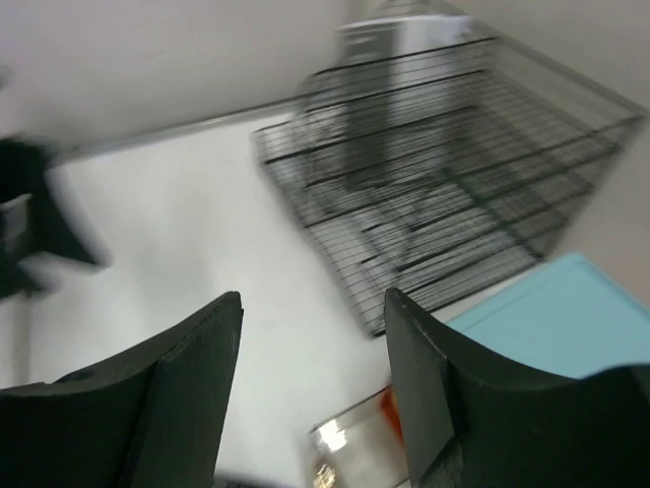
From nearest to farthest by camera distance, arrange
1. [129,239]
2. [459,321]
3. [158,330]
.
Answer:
1. [459,321]
2. [158,330]
3. [129,239]

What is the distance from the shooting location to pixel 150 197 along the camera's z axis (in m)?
0.67

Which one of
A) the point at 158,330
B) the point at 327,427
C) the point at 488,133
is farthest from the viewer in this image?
the point at 488,133

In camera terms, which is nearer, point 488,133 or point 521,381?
point 521,381

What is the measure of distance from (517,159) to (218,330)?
1.998ft

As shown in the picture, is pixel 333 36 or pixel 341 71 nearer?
pixel 341 71

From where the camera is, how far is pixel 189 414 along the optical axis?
0.303ft

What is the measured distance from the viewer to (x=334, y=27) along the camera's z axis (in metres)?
0.90

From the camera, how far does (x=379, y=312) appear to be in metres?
0.53

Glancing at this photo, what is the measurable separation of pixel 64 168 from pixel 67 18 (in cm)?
25.5

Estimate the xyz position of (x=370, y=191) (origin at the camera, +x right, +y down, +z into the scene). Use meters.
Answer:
(0.074, -0.095, 0.694)

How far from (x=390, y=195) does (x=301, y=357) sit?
0.33 meters

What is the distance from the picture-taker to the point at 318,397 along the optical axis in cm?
45.8

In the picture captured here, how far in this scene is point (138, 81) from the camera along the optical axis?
0.81 m

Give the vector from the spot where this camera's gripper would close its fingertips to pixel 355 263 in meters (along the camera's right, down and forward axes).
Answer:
(0.047, 0.005, 0.438)

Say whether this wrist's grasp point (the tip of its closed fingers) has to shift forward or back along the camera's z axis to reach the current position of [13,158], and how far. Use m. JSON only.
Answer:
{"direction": "forward", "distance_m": 0.174}

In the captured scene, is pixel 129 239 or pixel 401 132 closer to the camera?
pixel 129 239

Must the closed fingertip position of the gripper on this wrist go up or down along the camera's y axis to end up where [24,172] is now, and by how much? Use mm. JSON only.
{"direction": "up", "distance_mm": 81}

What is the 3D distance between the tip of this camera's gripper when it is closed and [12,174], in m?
0.32

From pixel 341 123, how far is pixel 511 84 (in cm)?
25.5

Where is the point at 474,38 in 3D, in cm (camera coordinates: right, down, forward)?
(22.9, -32.4, 61.7)

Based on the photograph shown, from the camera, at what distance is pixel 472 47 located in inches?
23.29

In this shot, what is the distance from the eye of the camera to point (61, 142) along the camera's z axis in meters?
0.83

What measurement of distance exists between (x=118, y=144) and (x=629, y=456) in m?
0.90

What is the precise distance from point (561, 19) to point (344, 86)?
283 millimetres

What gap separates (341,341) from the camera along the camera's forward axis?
50.6cm

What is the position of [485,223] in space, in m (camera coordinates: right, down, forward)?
(0.259, -0.039, 0.652)
